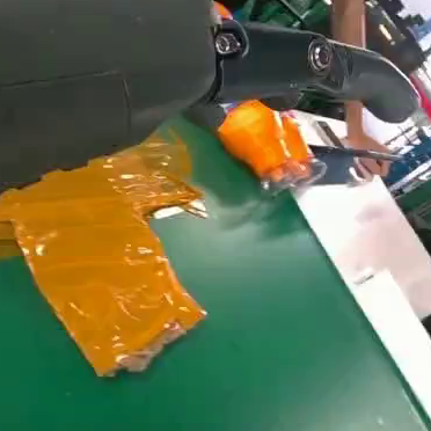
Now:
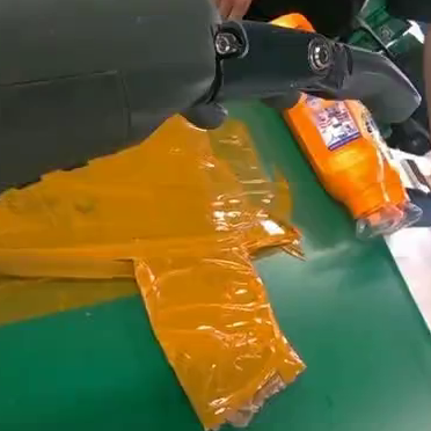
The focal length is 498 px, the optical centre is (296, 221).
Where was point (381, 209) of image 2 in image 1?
[283, 164]
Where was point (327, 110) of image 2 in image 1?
hidden
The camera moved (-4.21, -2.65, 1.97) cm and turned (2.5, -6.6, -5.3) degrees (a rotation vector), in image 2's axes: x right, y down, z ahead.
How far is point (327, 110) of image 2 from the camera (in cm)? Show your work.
Same point in image 1: hidden, so can't triangulate
Depth by eye: about 59.0 cm
